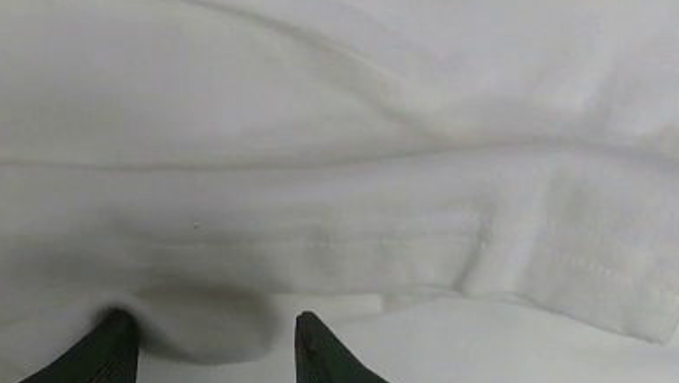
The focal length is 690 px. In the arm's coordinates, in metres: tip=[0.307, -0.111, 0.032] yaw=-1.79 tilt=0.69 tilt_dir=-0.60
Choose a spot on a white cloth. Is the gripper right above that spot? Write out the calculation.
White cloth: pixel (223, 75)
Going straight down, the gripper lands at: (203, 319)
Error right in the picture: about 0.005 m
Error up in the picture: about 0.053 m
Picture right, in the arm's axes = (cos(yaw), sin(yaw)) = (cos(-1.79), sin(-1.79)) = (-0.217, -0.976)
Picture up, in the arm's axes = (-sin(yaw), cos(yaw)) = (0.976, -0.217)
Move = error right * picture right + error up * picture up = 0.005 * (-0.217, -0.976) + 0.053 * (0.976, -0.217) = (0.051, -0.016) m
New position = tip + move = (0.307, -0.111) + (0.051, -0.016) = (0.358, -0.127) m
Distance to move = sqrt(0.051^2 + (-0.016)^2) = 0.053 m
Lined up (within 0.02 m)? 0.053 >= 0.02, so no
